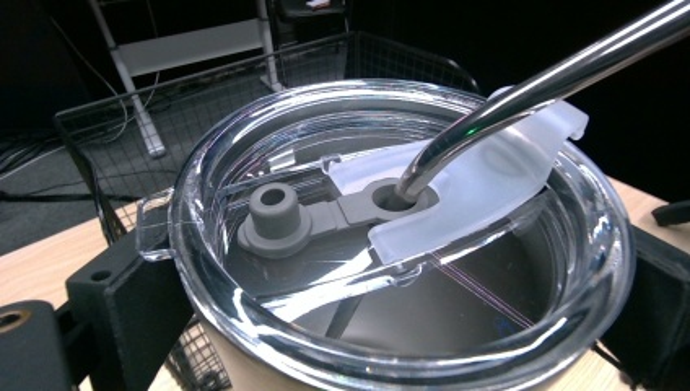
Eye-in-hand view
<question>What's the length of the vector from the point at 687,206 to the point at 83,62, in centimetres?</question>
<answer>220.3</answer>
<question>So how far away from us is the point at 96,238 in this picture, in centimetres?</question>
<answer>40.5</answer>
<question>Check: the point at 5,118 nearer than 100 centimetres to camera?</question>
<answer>No</answer>
